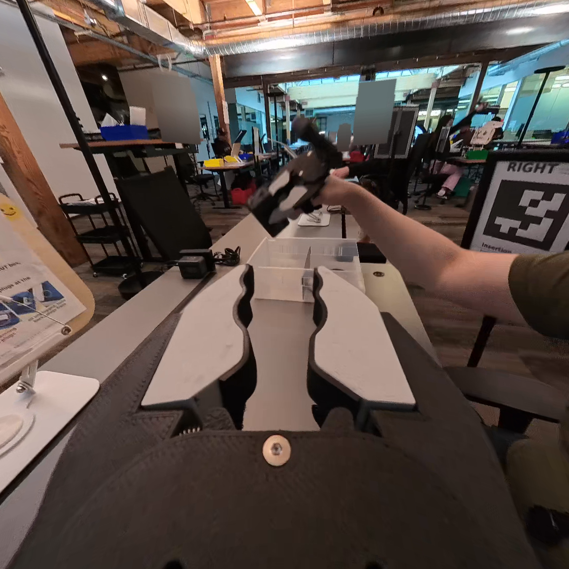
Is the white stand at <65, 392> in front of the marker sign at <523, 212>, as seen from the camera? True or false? true
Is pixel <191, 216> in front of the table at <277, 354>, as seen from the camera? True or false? false
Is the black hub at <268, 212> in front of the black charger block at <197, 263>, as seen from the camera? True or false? true
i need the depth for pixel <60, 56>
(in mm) 3991
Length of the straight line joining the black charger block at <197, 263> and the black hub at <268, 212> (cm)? 36.7
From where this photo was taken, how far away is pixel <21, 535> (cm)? 26.3
